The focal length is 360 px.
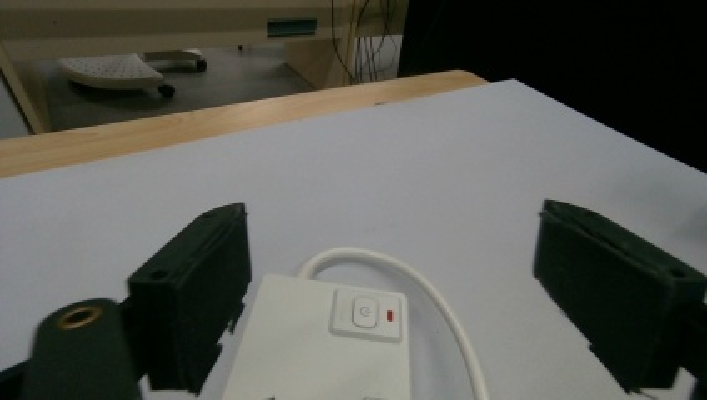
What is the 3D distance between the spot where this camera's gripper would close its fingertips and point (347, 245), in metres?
0.157

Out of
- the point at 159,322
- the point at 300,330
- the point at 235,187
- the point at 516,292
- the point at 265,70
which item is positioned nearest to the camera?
the point at 159,322

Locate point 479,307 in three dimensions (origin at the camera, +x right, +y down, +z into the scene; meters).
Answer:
(0.084, 0.072, 0.242)

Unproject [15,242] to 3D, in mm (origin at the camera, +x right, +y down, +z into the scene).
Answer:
(-217, 27, 231)

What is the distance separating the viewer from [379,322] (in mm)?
194

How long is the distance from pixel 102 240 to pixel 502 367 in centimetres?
26.8

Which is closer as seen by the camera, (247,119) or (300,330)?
(300,330)

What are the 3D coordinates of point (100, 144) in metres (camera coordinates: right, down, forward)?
(-0.245, -0.055, 0.348)

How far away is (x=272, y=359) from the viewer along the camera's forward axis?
17.3 cm

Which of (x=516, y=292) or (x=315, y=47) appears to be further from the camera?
(x=315, y=47)

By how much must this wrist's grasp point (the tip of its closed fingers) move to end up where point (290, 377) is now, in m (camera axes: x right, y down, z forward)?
(-0.039, 0.075, 0.054)

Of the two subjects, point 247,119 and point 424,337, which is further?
point 247,119

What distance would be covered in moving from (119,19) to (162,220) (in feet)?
3.878

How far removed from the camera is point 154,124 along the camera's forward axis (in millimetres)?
387

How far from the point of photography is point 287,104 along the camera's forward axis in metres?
0.461

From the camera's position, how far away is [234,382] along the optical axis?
0.533ft

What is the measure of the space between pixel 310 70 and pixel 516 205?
5.774 ft

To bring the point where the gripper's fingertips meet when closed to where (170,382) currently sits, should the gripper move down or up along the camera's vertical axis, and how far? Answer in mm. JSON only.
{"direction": "down", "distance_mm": 26}

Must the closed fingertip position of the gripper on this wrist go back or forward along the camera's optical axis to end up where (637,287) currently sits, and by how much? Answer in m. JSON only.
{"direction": "back", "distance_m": 0.047}

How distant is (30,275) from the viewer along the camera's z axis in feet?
0.705

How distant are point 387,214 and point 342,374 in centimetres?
15.1

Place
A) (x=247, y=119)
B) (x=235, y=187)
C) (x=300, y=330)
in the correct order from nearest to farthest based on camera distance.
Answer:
(x=300, y=330)
(x=235, y=187)
(x=247, y=119)

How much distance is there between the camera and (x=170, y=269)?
0.065 meters

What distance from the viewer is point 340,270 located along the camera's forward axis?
248mm

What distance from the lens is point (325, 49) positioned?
1725 mm

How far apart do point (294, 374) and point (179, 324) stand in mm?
121

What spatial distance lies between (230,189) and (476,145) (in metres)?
0.269
